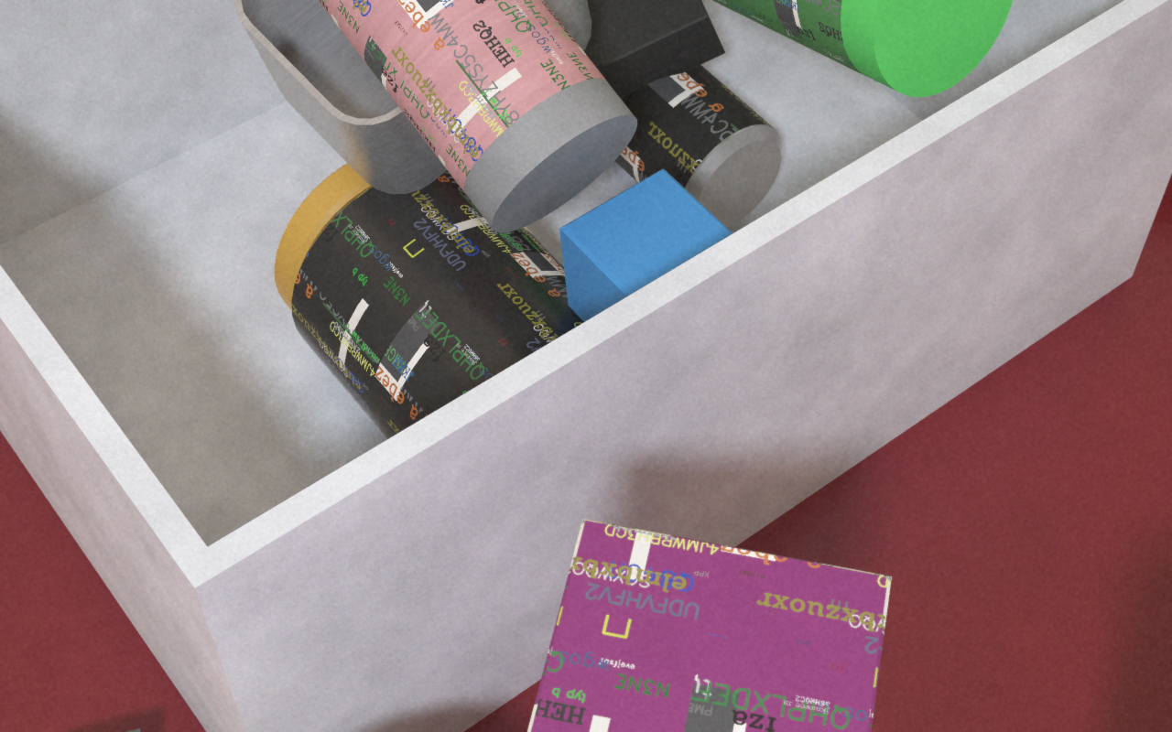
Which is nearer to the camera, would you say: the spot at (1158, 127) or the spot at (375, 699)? The nearer one is the spot at (375, 699).
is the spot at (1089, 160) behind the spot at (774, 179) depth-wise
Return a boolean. false
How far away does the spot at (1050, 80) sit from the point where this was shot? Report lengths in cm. Around 54.8 centimeters.
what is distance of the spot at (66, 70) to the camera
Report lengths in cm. Maybe 68.4 centimeters.
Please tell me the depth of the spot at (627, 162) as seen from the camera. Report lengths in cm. I'd say 71.5 centimeters.
